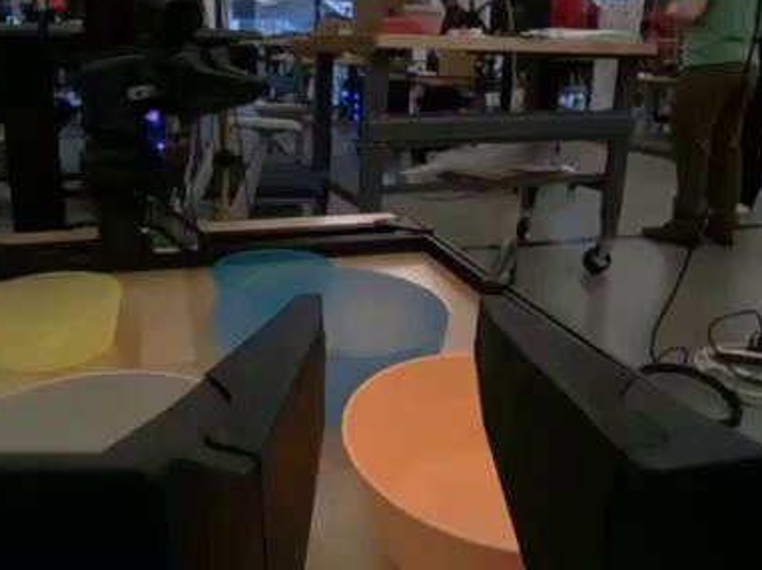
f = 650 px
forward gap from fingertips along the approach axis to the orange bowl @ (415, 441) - 8.6 inches
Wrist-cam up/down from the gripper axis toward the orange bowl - Down
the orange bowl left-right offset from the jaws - Right 1.6 inches
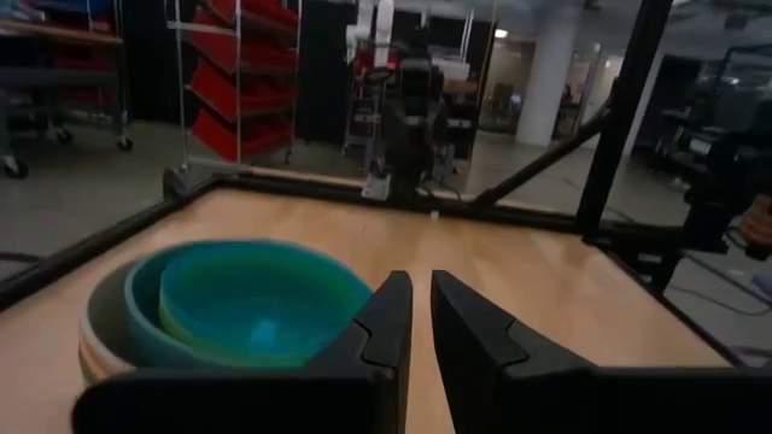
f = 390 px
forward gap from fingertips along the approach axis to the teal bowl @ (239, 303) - 5.5 inches
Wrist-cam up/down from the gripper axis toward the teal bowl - Down
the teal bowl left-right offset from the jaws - Left 4.5 inches
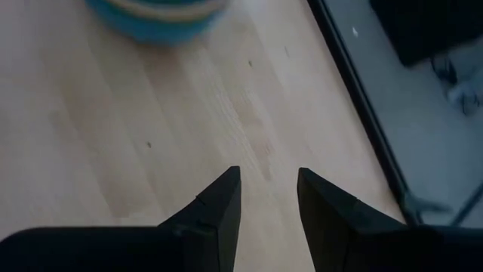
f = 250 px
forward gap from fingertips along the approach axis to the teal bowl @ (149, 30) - 6.3 inches
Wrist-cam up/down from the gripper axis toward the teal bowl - Up
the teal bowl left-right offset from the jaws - Left 4.0 inches
